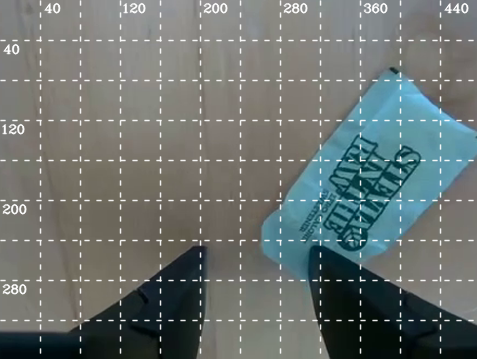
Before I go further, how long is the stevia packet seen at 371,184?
Looks like 59 mm.
